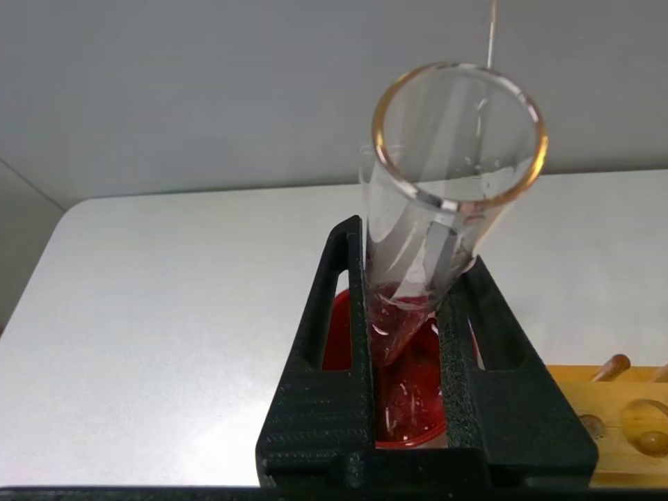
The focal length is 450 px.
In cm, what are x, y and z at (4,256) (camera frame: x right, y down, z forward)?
(-40.7, 0.7, 57.3)

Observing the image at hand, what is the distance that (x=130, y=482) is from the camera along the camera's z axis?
0.298 metres

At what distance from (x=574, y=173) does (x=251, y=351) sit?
281 mm

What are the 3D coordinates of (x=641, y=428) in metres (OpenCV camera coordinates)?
(0.124, 0.072, 0.174)

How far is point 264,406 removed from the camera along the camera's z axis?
0.995ft

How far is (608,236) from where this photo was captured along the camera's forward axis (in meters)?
0.308

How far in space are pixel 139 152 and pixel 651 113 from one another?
0.391m

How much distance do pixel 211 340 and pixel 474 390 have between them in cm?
29.0

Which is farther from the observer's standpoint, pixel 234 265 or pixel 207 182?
pixel 207 182

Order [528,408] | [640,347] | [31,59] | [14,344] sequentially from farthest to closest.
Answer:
[14,344], [31,59], [640,347], [528,408]

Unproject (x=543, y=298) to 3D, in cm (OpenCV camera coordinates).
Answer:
(14.2, 3.3, 29.6)

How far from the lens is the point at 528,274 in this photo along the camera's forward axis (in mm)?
307

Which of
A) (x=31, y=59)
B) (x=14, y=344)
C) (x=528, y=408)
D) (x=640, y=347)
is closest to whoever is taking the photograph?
(x=528, y=408)

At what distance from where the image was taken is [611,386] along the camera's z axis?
18.1 centimetres

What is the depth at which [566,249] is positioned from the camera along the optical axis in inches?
12.22

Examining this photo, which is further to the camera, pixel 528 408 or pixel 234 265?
pixel 234 265

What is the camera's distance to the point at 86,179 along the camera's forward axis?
16.66 inches

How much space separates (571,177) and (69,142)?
40.9 centimetres

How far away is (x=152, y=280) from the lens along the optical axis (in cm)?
38.0

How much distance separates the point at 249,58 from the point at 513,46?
6.64 inches

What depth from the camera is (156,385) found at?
329 mm

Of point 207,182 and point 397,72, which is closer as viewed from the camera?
point 397,72

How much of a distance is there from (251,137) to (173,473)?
0.244 meters
